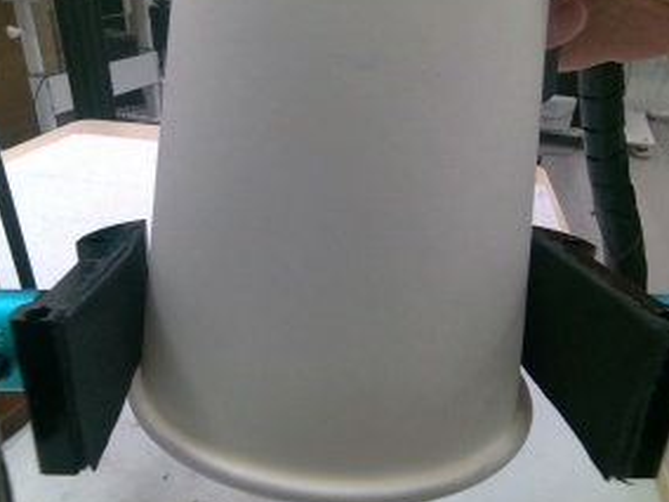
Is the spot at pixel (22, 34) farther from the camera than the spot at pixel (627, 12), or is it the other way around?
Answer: spot at pixel (22, 34)
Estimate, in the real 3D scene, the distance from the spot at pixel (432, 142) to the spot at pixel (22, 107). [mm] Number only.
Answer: 2788
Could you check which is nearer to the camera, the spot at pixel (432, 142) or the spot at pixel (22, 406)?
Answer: spot at pixel (432, 142)
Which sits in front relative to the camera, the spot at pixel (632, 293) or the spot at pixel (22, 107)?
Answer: spot at pixel (632, 293)
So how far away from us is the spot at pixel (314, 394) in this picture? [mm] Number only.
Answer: 73
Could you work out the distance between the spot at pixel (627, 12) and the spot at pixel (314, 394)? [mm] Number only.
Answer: 175
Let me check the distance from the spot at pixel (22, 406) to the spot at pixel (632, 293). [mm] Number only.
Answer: 224
